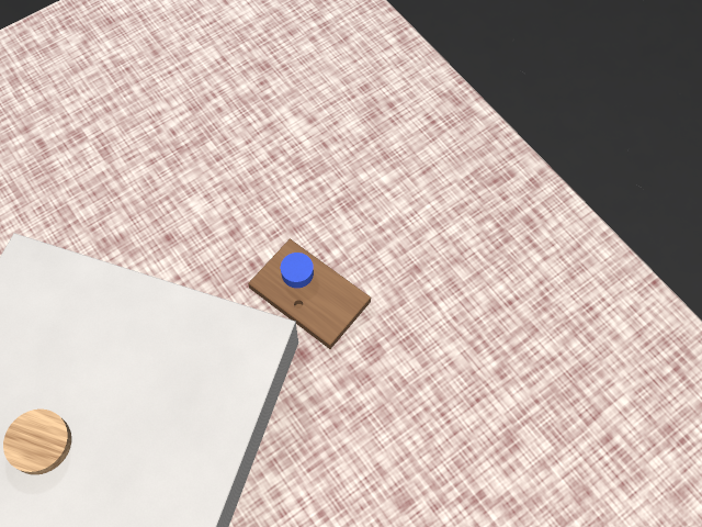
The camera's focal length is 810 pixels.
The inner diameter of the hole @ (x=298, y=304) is 0.2 inches.
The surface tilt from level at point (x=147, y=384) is 0 deg.
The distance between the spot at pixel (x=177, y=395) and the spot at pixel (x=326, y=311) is 4.2 inches.
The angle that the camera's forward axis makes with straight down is 26 deg.
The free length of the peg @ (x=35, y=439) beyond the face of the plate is 0.3 inches.
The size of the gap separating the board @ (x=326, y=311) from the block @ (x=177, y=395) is 0.3 inches.
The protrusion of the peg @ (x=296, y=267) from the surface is 0.4 inches.
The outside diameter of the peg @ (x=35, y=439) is 1.3 inches.
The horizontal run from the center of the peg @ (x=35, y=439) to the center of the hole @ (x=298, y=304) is 6.5 inches.
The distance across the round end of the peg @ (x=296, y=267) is 0.8 inches.
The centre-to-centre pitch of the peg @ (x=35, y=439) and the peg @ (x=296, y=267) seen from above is 7.0 inches.
